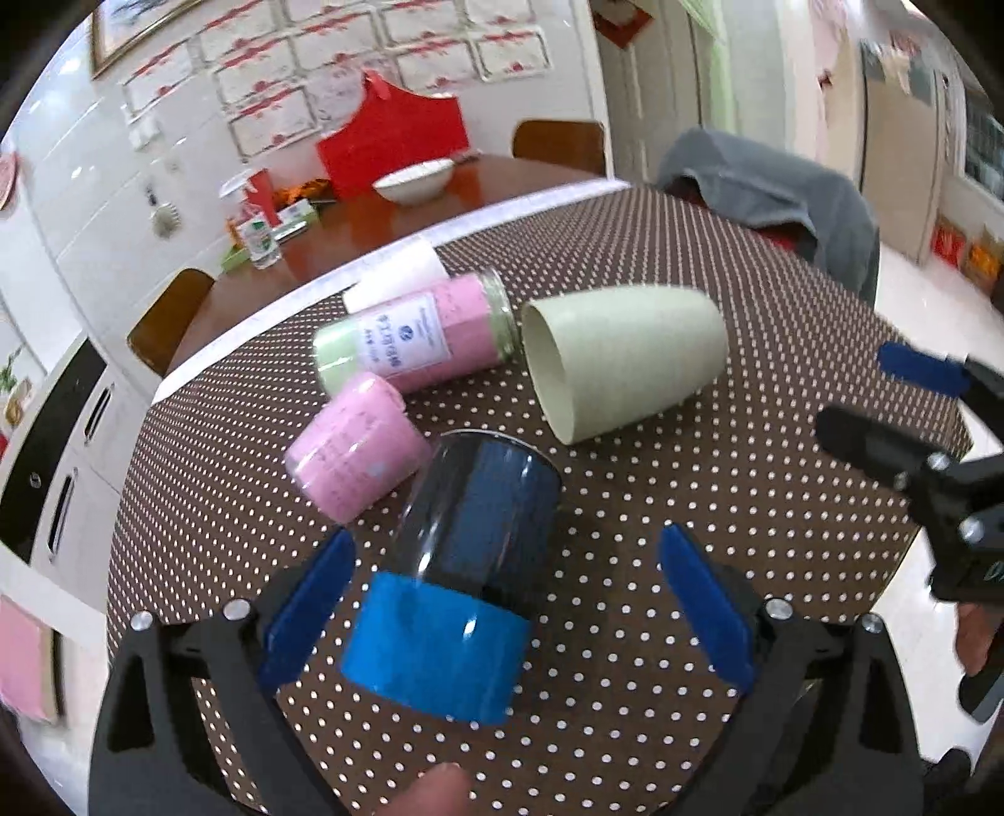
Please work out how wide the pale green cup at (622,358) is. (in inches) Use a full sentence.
Width-wise, the pale green cup at (622,358) comes in at 2.8 in.
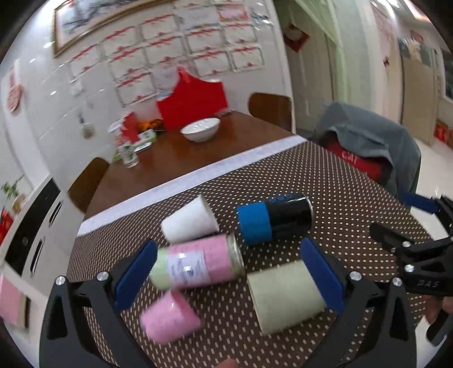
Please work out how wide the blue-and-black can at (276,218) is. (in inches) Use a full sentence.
Width-wise, the blue-and-black can at (276,218) comes in at 2.4 in.
